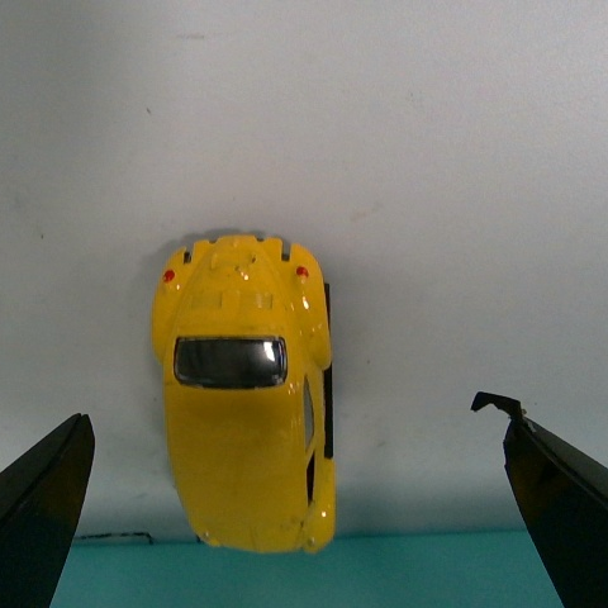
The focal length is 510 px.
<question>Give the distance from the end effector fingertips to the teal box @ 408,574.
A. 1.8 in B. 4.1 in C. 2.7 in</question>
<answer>B</answer>
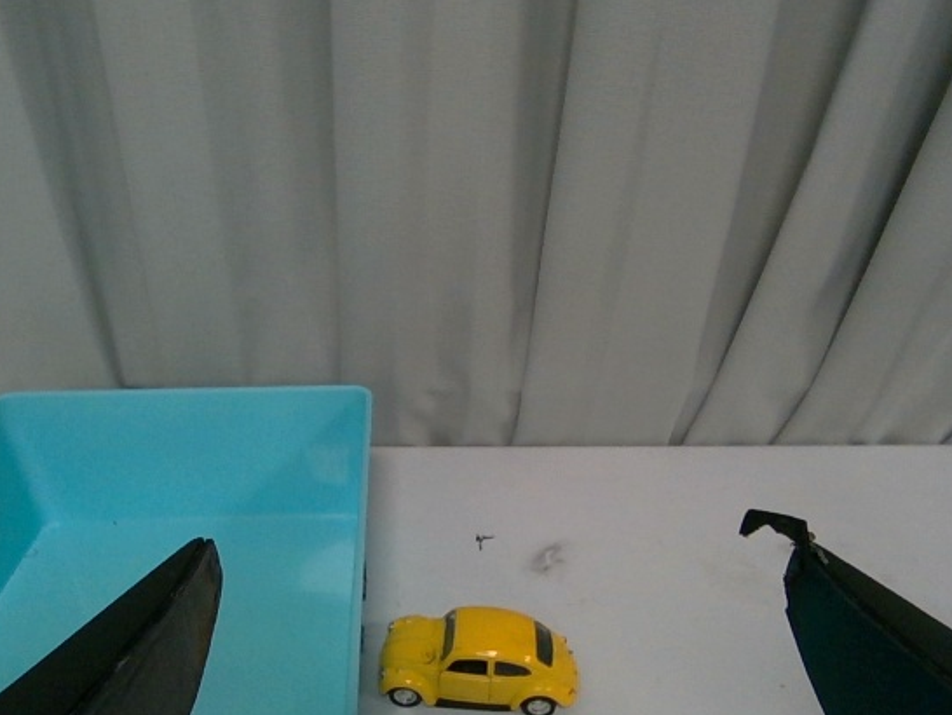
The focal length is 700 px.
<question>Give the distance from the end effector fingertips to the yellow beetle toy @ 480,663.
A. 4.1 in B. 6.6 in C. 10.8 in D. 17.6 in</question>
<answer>C</answer>
